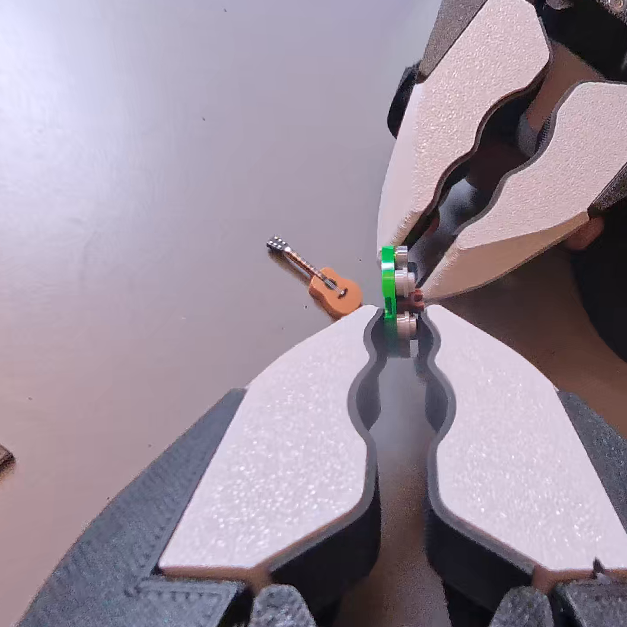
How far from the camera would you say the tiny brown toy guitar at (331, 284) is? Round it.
roughly 18 centimeters
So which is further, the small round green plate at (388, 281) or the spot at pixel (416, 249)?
the spot at pixel (416, 249)
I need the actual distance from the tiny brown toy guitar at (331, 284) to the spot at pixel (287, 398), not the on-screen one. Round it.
roughly 9 centimeters
